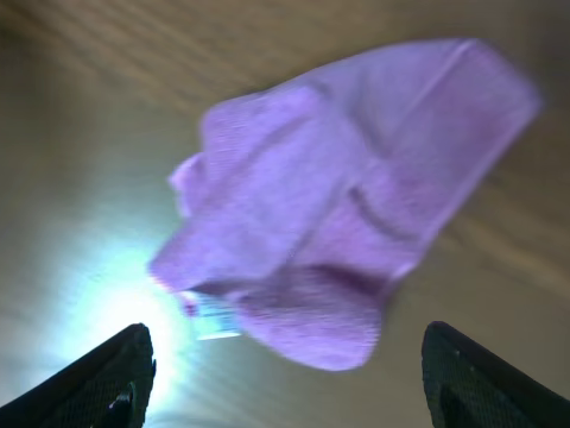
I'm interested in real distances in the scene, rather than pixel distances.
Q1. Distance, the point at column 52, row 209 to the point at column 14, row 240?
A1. 3.7 cm.

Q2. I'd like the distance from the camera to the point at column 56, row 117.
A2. 26.6 cm.

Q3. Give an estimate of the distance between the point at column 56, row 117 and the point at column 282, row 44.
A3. 16.5 cm.

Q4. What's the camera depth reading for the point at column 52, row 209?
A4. 27.1 cm.

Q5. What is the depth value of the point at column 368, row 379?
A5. 27.0 cm.

